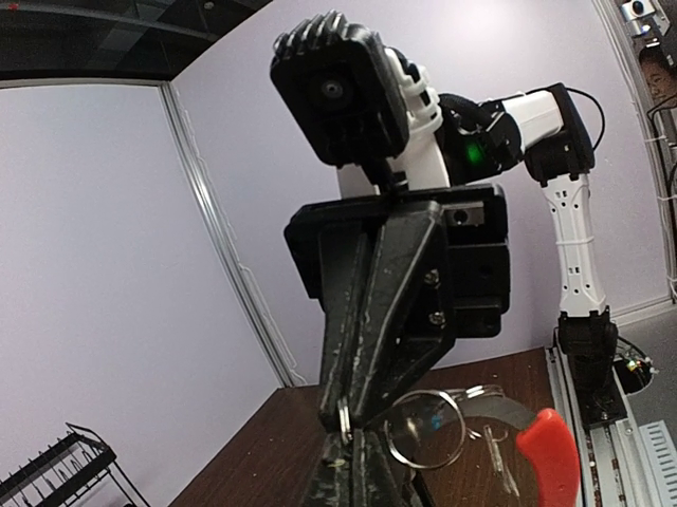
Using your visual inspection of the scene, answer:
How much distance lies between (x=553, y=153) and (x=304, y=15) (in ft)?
2.00

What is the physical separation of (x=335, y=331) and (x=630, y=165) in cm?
69.7

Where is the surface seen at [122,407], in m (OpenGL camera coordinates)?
(-0.447, -0.282, -0.565)

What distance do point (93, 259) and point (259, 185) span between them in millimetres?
428

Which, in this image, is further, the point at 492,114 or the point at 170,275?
the point at 170,275

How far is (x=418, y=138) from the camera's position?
0.14 meters

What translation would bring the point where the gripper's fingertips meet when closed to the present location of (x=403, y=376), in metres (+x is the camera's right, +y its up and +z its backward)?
(0.019, 0.012, -0.028)

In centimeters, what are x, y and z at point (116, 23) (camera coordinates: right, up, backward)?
(-178.6, 185.3, -189.8)

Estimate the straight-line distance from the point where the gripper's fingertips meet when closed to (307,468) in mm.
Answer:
583

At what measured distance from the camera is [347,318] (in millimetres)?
115

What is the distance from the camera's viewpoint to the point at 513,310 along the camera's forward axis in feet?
2.18

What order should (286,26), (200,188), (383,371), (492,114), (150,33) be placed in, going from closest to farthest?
(383,371)
(492,114)
(286,26)
(200,188)
(150,33)

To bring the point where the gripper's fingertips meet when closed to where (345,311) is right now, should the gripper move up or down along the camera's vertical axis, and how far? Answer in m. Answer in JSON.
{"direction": "up", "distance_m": 0.037}

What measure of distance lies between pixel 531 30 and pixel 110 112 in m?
0.95

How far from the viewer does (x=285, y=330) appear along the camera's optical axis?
3.143 feet

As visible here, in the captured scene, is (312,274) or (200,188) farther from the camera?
(200,188)

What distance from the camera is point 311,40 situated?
9.0cm

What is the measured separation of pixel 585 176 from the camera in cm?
38.9

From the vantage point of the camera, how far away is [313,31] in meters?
0.09

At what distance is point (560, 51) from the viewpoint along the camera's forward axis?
0.49 metres

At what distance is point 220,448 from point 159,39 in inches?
122.42

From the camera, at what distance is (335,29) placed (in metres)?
0.09

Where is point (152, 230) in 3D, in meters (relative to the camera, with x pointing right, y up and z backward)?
(-0.465, 0.079, -0.754)

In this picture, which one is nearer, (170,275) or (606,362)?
(606,362)

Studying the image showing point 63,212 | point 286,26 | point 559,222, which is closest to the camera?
point 559,222

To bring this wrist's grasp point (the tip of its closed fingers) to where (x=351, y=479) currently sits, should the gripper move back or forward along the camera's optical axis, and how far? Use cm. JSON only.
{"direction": "back", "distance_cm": 2.5}

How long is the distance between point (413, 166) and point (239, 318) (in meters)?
0.86
